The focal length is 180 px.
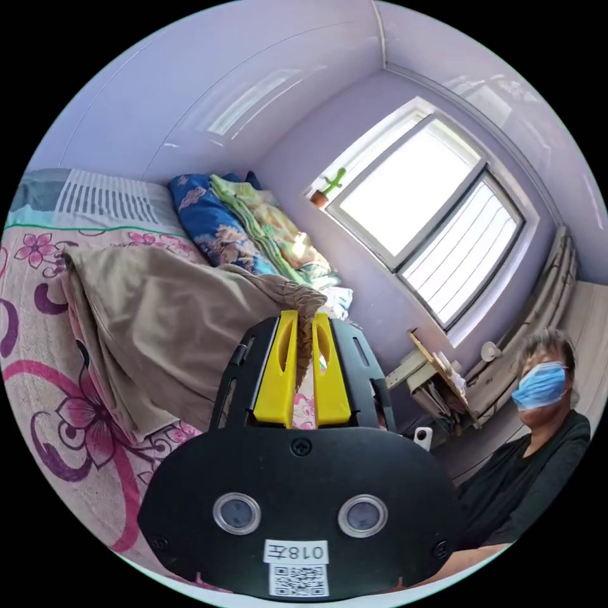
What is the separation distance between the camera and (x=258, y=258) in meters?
0.635

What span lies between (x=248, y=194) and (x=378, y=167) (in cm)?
96.7

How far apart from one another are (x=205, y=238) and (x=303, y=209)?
0.758 meters

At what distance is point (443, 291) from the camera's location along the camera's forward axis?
4.102 feet

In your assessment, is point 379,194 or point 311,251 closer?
point 311,251

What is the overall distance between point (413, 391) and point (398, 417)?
72.4cm

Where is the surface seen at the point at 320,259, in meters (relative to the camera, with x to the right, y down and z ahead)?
(0.077, -0.270, 0.940)

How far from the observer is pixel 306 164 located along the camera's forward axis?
1.049m

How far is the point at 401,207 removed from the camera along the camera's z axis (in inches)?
42.01

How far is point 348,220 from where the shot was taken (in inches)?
45.96

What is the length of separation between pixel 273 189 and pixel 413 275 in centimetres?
126.8

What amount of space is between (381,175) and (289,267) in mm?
1081

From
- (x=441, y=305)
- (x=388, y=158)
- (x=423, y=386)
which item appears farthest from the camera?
(x=441, y=305)

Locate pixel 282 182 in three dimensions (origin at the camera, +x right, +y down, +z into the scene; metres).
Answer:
(-0.175, -0.937, 1.110)

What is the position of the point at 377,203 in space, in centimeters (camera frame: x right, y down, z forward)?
(52.2, -76.7, 109.9)

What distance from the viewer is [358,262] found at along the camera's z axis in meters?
1.148

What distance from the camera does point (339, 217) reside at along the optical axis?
1.169 m

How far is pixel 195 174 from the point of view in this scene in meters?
0.732

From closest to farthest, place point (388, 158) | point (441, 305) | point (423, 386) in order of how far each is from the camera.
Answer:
point (423, 386), point (388, 158), point (441, 305)

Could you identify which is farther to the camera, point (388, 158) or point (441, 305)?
point (441, 305)

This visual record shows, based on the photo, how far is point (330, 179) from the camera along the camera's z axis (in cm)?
109.2

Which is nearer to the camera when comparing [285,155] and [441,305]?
[285,155]

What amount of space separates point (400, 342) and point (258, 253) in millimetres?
1159
